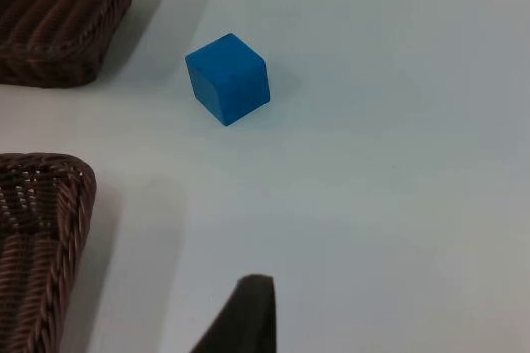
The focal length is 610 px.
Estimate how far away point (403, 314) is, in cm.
40.7
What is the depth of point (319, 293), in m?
0.42
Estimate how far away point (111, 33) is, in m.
0.55
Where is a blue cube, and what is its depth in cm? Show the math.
Position in the image: (227, 79)
Endpoints: (211, 42), (248, 113)
Apparent span = sqrt((248 - 211)^2 + (113 - 42)^2) = 80 px
Actual span: about 6.8 cm
Distance = focal length * actual span / apparent span = 610 * 6.8 / 80 = 51.9 cm
